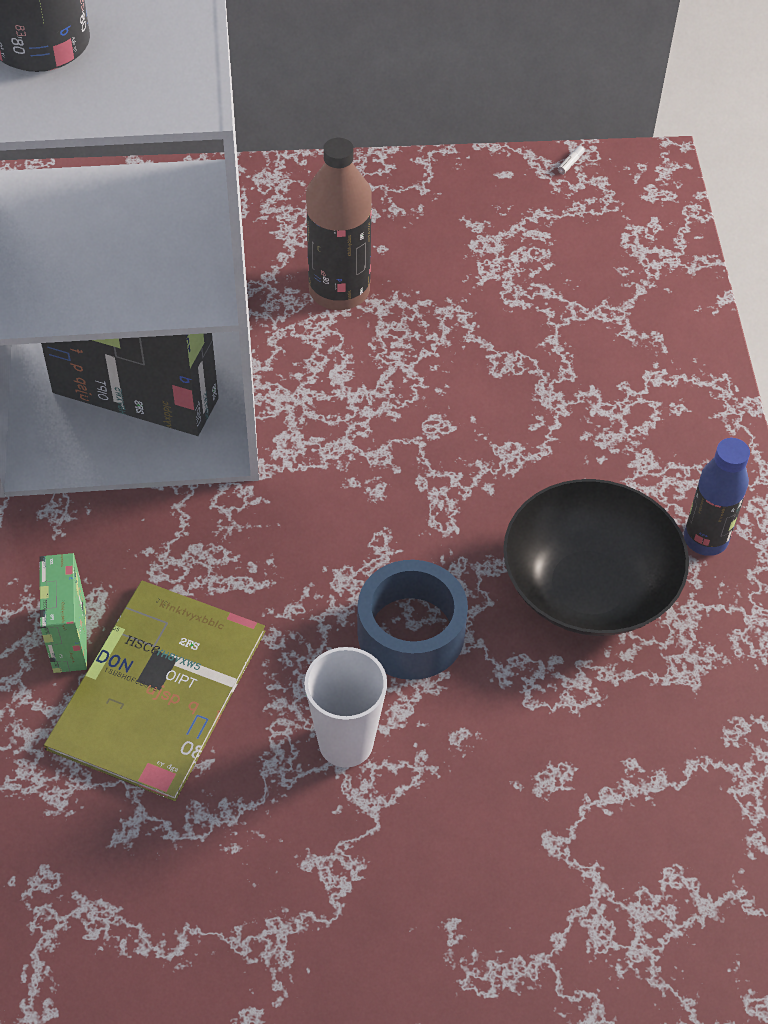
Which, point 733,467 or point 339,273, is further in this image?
point 339,273

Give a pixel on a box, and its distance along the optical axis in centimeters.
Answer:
(63, 613), 144.8 centimeters

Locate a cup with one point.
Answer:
(345,694)

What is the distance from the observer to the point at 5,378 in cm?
167.1

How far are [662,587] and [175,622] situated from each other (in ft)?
1.50

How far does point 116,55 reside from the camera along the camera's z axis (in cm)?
131.7

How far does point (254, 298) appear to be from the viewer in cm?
178.0

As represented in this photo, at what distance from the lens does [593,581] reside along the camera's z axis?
1.57 metres

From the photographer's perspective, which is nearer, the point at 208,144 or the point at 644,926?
the point at 644,926

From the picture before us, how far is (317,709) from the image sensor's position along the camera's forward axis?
1.37 m

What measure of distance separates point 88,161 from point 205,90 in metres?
0.64

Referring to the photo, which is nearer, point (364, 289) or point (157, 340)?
point (157, 340)

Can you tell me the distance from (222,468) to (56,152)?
27.88 inches

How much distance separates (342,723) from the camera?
1.37 metres

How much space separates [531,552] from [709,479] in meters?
0.18

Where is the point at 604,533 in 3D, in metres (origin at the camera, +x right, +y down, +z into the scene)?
(0.214, 0.021, 1.595)

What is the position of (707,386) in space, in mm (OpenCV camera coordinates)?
(338, -131, 1720)

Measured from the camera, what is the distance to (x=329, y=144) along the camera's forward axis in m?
1.63

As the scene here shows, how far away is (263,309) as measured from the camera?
1.77 m
